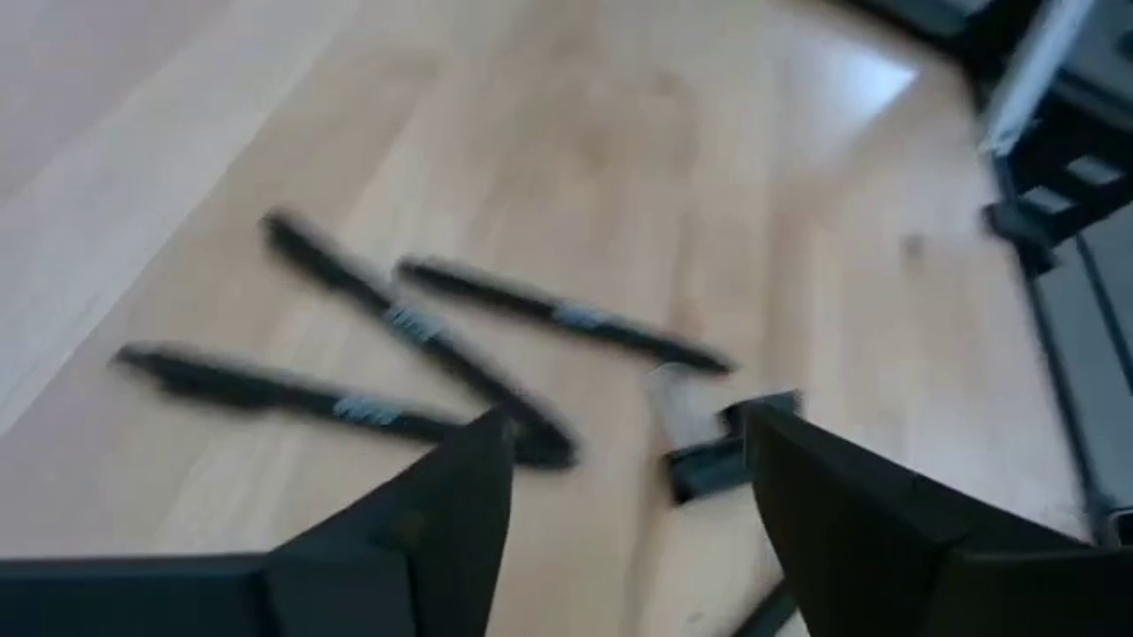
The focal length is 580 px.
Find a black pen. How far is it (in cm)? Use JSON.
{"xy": [457, 280], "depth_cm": 22.0}
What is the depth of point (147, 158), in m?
0.207
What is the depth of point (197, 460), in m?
0.165
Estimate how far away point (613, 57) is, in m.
0.333
